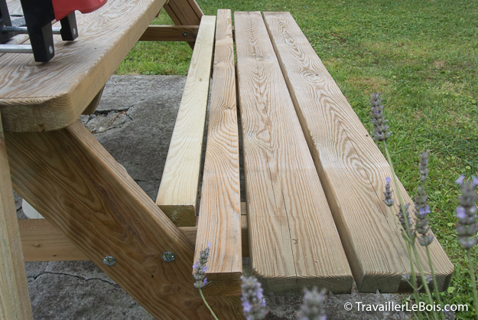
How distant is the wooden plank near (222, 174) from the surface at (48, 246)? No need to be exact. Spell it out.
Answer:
Fifty-four centimetres
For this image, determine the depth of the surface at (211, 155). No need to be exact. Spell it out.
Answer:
One hundred seventy centimetres
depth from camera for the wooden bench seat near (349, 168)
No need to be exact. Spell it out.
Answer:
One hundred sixty-two centimetres
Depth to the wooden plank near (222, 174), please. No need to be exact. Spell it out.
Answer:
One hundred sixty centimetres
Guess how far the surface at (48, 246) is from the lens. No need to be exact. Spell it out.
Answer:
One hundred sixty-eight centimetres
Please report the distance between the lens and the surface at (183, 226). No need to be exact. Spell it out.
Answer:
One hundred fifty-four centimetres
